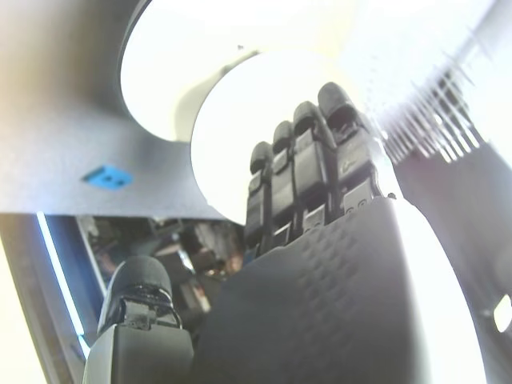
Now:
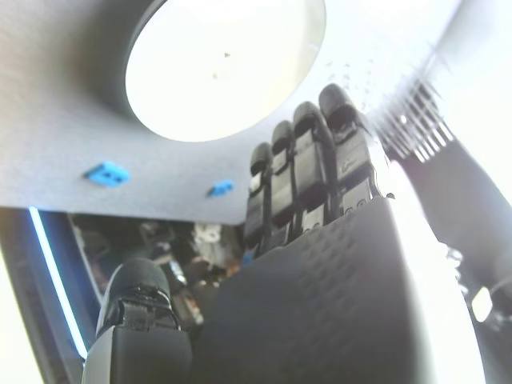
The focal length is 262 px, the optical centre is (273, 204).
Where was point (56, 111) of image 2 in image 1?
[46, 114]
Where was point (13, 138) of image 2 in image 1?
[0, 143]
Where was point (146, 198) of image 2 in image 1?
[150, 198]
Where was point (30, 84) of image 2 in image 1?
[13, 85]
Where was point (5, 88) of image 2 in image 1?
out of view
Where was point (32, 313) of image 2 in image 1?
[36, 313]
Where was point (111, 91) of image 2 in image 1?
[107, 91]
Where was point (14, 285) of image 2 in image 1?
[18, 284]
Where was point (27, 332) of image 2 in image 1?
[31, 333]
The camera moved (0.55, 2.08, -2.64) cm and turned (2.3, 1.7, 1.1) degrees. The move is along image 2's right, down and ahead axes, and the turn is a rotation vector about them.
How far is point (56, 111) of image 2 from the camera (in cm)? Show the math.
Match in image 1: (46, 114)
Lens distortion: small
Without the rotation = (46, 114) rotated by (-2.3, -1.7, -1.1) degrees = (33, 128)
Shift in x = 33 − 56 = -23 px
Pixels from centre = 33 − 273 = -240 px
Depth = (focal length × move right − pixels from centre × move ahead) / shift = (262 × 0.55 − (-240) × (-2.64)) / (-23) = (144.1 − 633.6) / (-23) = -489.5 / (-23) = 21.3 cm
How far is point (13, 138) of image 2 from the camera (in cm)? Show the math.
Match in image 1: (0, 143)
Lens distortion: too large to triangulate
Depth by eye ≈ 21.0 cm
